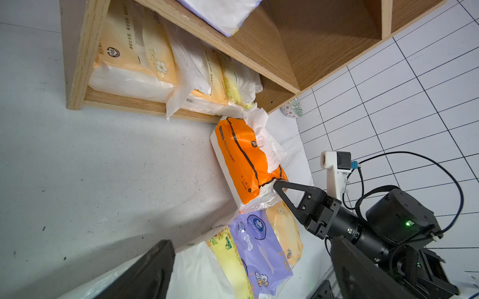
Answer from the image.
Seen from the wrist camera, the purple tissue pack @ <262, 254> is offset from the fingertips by 0.026m to the right.
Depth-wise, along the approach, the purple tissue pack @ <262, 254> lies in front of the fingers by 0.106m.
